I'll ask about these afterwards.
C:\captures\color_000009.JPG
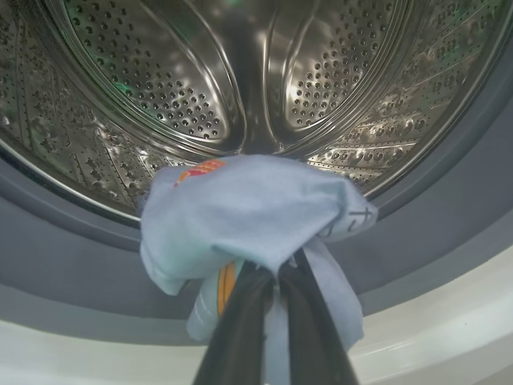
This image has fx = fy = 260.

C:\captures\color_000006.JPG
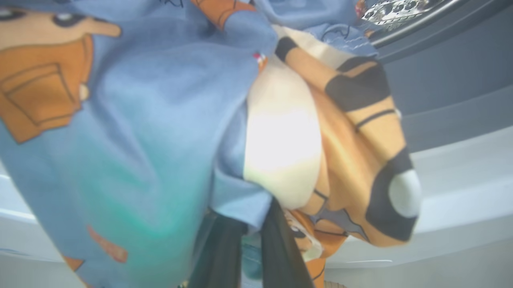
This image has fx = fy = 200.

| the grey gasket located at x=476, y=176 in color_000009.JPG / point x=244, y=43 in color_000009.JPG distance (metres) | 0.34 |
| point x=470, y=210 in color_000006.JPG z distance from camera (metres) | 0.13 |
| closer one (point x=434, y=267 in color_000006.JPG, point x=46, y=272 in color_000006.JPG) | point x=46, y=272 in color_000006.JPG |
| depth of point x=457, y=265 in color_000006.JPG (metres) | 0.40 |
